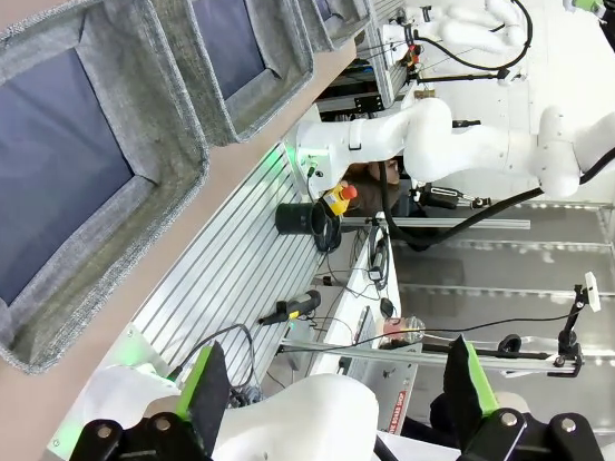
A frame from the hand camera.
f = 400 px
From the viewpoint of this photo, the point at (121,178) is 0.40 metres away.
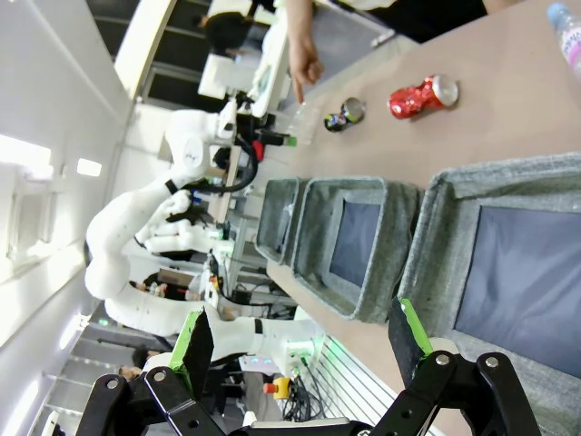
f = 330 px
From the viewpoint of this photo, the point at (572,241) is 0.24 metres away.
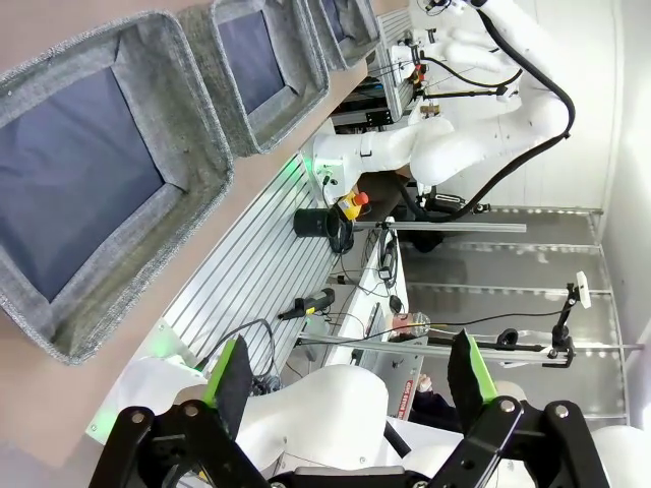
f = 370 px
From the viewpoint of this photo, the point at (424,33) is 2.12 metres away.
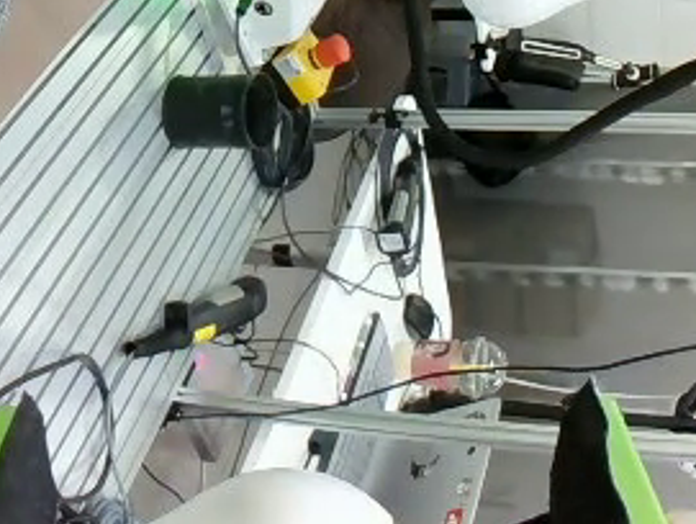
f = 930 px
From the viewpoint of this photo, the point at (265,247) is 1.20 metres away.
